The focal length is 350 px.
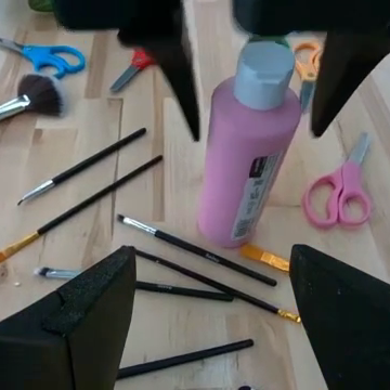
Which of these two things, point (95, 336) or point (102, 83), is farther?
point (102, 83)

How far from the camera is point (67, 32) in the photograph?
1.460 feet

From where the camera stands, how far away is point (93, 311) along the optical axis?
68 millimetres

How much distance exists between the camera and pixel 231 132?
189 mm

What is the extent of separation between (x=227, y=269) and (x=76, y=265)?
0.395 feet

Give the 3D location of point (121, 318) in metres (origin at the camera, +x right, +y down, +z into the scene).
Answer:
(-0.018, 0.031, 0.087)

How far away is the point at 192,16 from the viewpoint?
47.7 cm

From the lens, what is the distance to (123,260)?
0.299 ft

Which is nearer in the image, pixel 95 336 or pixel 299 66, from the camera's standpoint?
pixel 95 336

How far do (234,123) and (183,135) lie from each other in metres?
0.18

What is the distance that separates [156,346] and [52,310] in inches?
7.93

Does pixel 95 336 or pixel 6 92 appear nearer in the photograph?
pixel 95 336

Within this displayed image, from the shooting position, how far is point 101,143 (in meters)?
0.35

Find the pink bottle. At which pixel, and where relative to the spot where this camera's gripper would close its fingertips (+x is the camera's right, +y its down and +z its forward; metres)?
(247,146), offset (0.022, -0.046, 0.081)

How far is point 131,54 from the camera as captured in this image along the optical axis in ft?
1.40

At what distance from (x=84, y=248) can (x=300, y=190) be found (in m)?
0.20

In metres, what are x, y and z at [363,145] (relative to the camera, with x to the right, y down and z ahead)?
(0.167, -0.049, 0.354)

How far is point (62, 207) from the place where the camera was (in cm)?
30.5
